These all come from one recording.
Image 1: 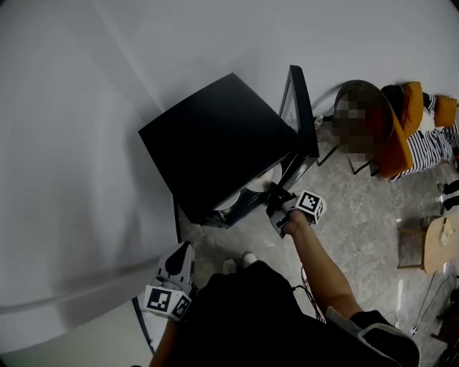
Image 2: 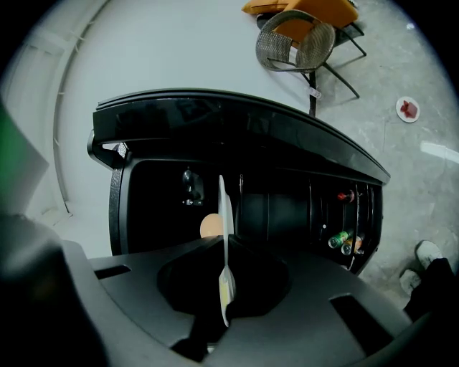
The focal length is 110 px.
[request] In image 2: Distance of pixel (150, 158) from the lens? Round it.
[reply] Looks like 14 cm.
